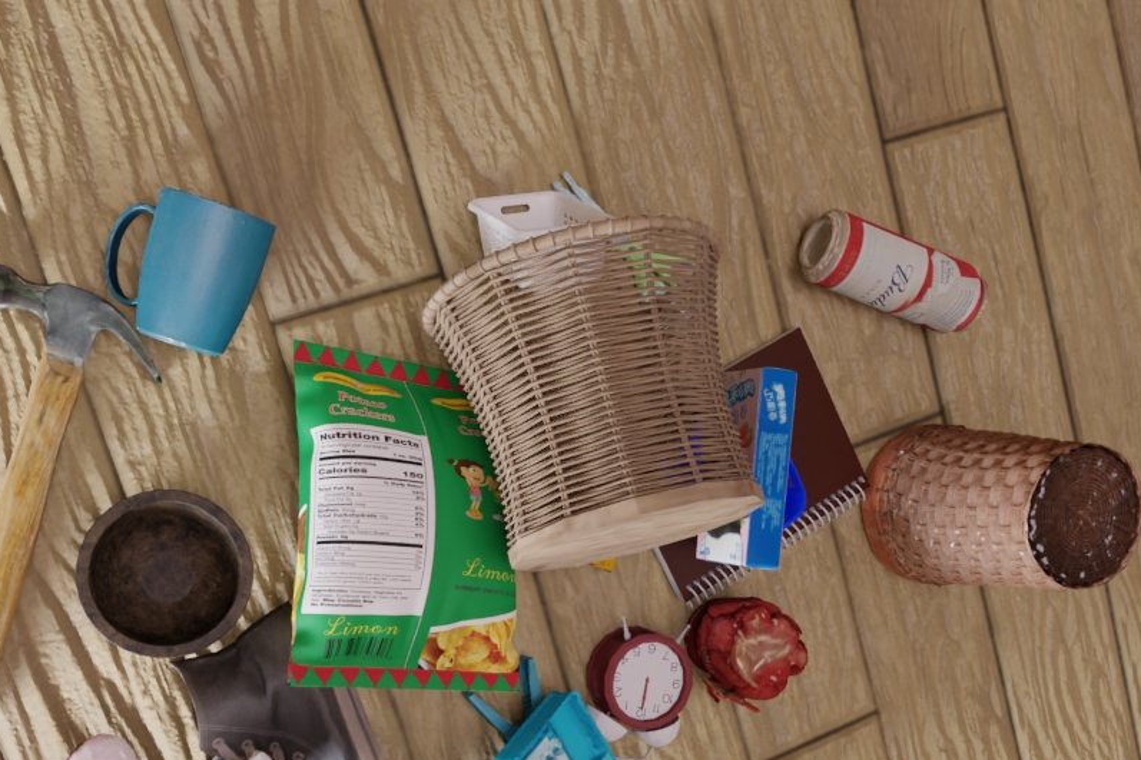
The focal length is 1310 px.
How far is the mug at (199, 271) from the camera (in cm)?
94.6
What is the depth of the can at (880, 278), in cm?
116.6
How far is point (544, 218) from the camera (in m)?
0.994
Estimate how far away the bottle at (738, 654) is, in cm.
112.3
